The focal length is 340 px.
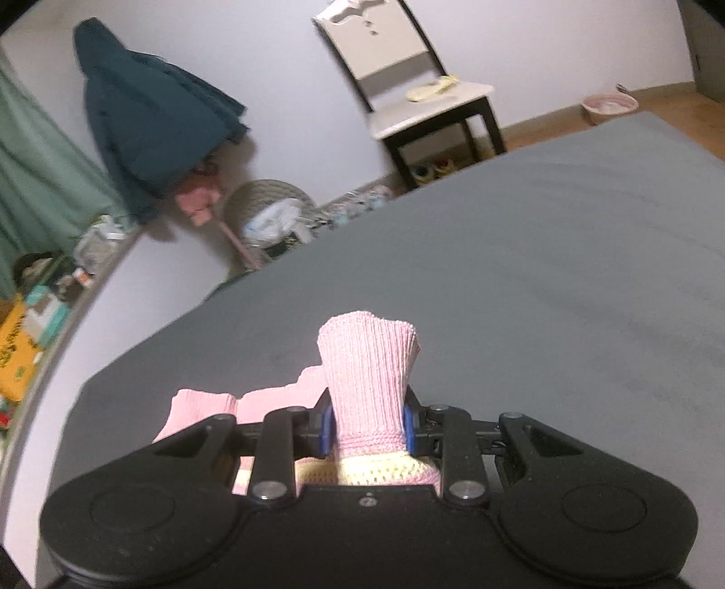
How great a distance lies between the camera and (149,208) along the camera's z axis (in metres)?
1.075

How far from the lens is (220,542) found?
41mm

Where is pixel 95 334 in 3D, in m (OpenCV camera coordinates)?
(-0.891, 0.064, 0.834)

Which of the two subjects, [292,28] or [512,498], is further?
[292,28]

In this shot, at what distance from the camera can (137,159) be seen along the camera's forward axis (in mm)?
921

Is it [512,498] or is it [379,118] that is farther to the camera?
[379,118]

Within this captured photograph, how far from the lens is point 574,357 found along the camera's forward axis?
202mm

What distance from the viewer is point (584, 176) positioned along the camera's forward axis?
0.995ft

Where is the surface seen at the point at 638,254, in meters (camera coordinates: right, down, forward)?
(0.228, -0.050, 0.216)

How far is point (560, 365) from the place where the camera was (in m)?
0.204

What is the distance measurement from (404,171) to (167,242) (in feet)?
3.431

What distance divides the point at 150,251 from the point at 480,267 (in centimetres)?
135.0

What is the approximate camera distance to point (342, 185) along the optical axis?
1496 mm

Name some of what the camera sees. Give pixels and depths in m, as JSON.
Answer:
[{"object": "hanging dark-blue coat", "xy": [150, 118], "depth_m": 0.854}]

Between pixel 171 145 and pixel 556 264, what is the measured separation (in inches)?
48.83

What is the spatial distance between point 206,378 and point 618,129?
2.159 ft

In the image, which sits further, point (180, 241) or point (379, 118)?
point (180, 241)

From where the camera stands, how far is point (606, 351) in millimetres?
191
